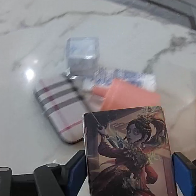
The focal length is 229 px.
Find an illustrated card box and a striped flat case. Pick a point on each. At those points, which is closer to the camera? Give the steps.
Illustrated card box: at (129, 163), depth ~ 13.9 cm
Striped flat case: at (60, 108), depth ~ 29.4 cm
Compare the depths: 13.9 < 29.4
Closer: illustrated card box
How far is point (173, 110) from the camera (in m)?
0.393
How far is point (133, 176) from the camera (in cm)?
13.5
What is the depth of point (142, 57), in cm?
44.7
